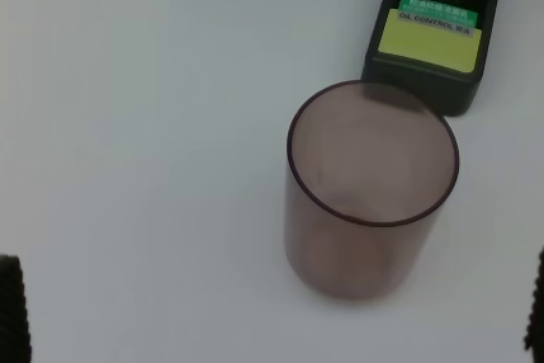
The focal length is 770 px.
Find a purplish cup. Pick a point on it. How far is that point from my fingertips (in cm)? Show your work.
Where the fingertips would meet: pixel (278, 275), depth: about 12.4 cm
Purplish cup: pixel (368, 203), depth: about 39.0 cm
Forward = object depth - fingertip depth = 39.0 - 12.4 = 26.6 cm
Right of the fingertips: about 5.3 cm
Down from the fingertips: about 2.8 cm
Distance = sqrt(forward^2 + right^2 + down^2) = sqrt(26.6^2 + 5.3^2 + 2.8^2) = 27.3 cm
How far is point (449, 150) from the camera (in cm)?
31.0
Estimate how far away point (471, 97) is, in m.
0.422
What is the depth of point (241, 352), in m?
0.363
